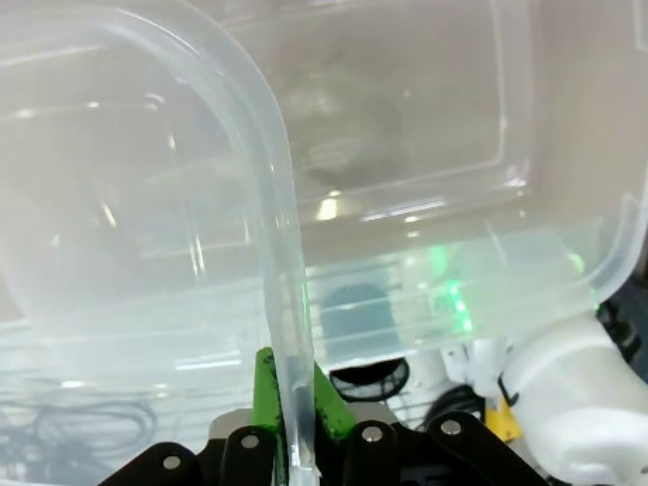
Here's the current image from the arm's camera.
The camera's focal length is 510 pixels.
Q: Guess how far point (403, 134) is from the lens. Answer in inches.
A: Estimated at 12.0in.
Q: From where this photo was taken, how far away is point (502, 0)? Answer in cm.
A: Estimated at 26.4cm.
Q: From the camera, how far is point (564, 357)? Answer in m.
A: 0.373m.
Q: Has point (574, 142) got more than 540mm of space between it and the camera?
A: No
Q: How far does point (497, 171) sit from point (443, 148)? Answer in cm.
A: The distance is about 4.3cm.
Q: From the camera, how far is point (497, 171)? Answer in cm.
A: 32.3cm from the camera.
